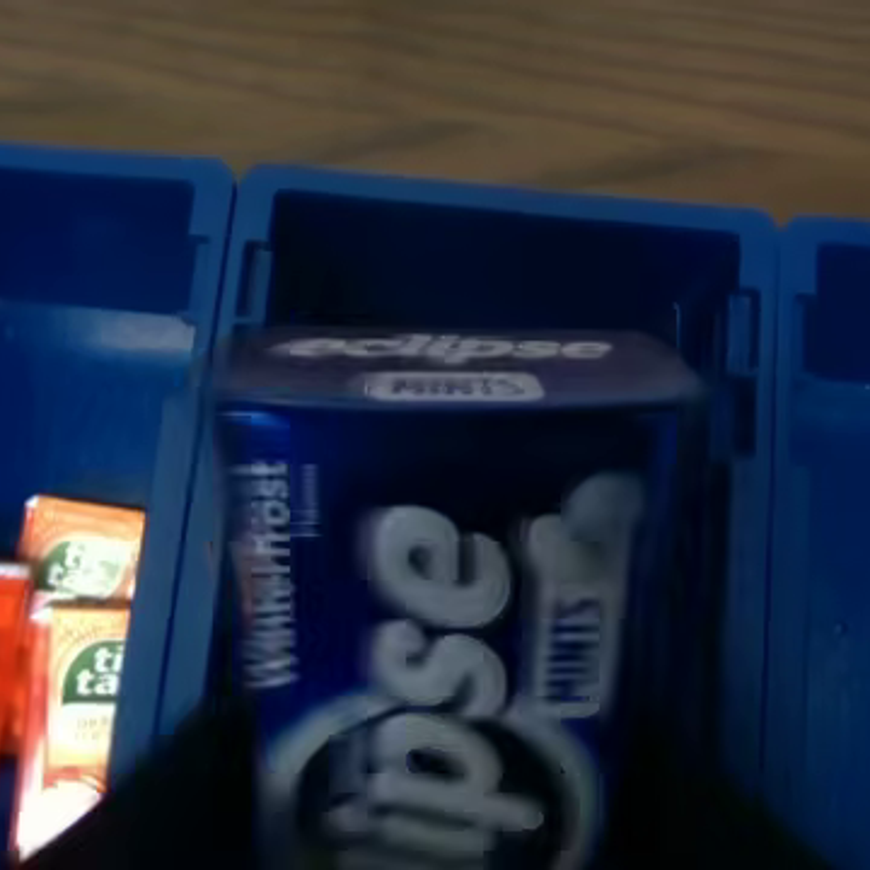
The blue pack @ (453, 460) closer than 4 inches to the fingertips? Yes
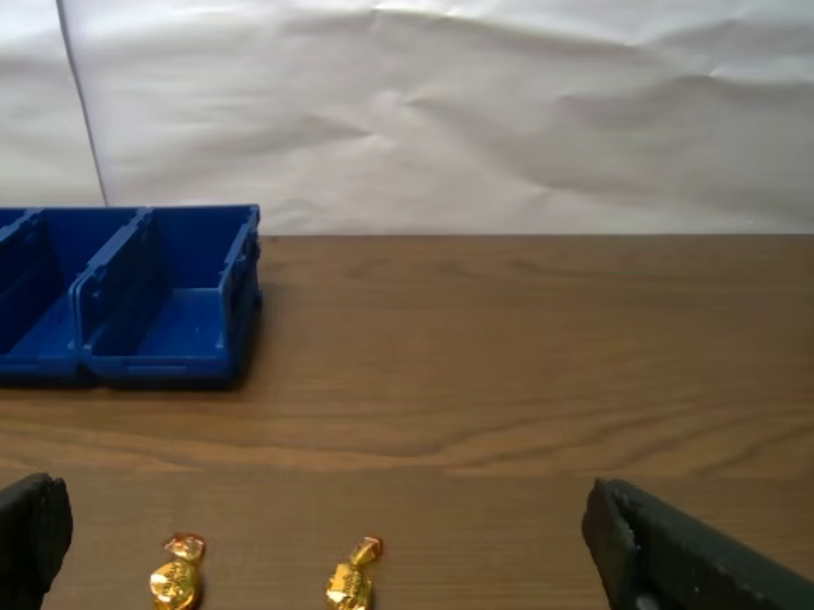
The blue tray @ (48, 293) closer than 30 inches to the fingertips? Yes
